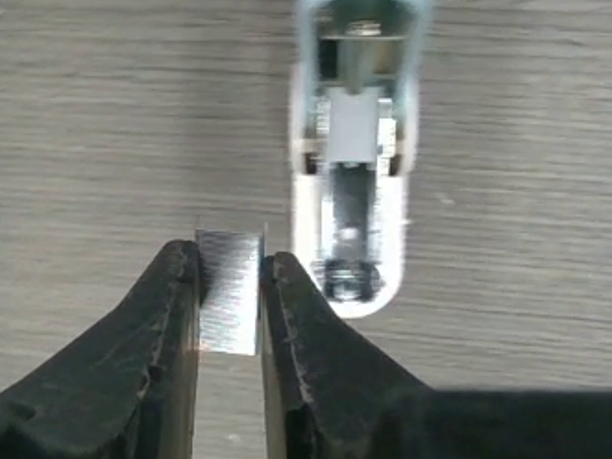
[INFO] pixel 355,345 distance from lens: 0.098 meters
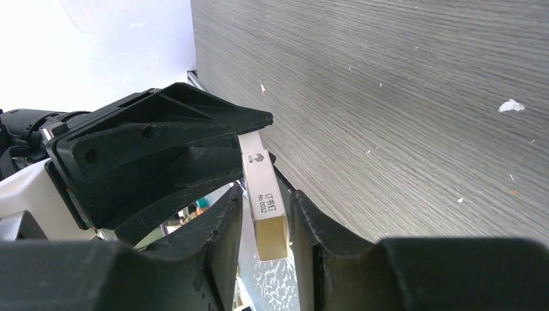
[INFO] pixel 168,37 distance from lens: 0.659 meters
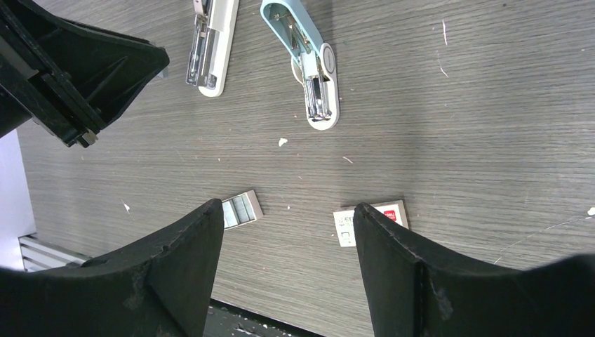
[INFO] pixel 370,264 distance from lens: 0.118 meters
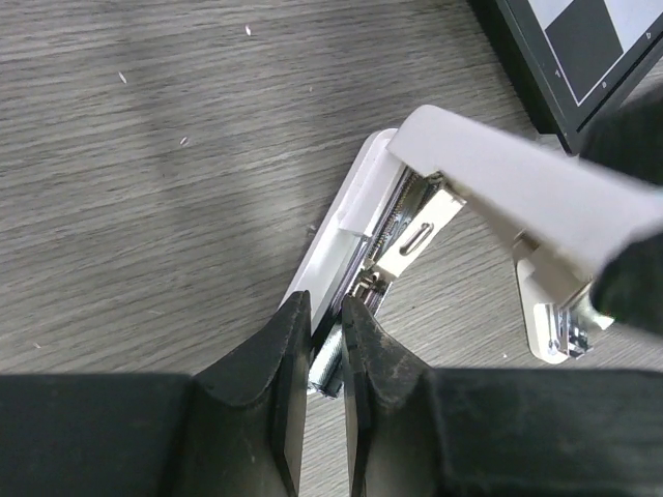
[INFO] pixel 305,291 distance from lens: 0.150 meters
